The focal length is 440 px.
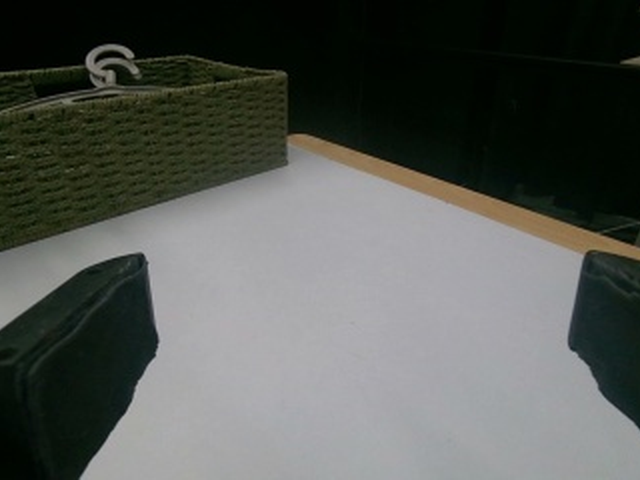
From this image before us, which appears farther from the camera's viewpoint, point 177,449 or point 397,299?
point 397,299

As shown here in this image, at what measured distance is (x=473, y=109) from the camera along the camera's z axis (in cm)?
155.4

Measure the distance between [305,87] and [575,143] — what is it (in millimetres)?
1255

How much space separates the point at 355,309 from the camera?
0.331 meters

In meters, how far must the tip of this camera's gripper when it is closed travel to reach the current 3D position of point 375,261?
0.282

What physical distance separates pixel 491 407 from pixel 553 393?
0.138ft

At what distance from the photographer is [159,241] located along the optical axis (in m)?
0.423

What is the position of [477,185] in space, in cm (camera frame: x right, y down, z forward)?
(60.3, -21.1, 166.3)

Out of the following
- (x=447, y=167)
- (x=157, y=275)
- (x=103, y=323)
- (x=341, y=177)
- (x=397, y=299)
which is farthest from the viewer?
(x=447, y=167)

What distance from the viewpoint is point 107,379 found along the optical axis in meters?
0.067

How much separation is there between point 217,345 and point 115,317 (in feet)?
0.787

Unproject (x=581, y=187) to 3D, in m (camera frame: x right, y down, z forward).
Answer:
(1.165, -0.236, 1.921)

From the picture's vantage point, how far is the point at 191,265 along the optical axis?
0.385 m

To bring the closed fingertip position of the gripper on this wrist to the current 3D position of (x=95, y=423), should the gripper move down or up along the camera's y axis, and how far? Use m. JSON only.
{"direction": "down", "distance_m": 0.020}

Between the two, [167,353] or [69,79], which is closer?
[167,353]

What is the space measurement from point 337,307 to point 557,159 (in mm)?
1965

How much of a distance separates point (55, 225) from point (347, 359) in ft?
1.064

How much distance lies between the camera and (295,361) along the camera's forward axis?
28.4 centimetres

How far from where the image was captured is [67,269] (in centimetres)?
37.9

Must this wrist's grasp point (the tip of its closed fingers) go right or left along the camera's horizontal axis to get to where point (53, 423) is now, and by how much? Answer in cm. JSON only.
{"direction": "left", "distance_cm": 4.4}

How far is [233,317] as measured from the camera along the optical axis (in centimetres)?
32.3

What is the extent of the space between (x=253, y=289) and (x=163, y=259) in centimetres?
9.9

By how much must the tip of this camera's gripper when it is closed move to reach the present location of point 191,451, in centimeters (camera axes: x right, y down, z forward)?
(-7.7, 10.4, 11.4)

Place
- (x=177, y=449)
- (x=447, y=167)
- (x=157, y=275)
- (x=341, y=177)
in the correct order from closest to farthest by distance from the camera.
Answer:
1. (x=177, y=449)
2. (x=157, y=275)
3. (x=341, y=177)
4. (x=447, y=167)

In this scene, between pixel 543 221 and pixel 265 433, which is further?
pixel 543 221

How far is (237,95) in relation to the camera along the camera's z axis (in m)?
0.514

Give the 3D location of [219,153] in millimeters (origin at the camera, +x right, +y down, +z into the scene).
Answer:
(-121, -105, 525)
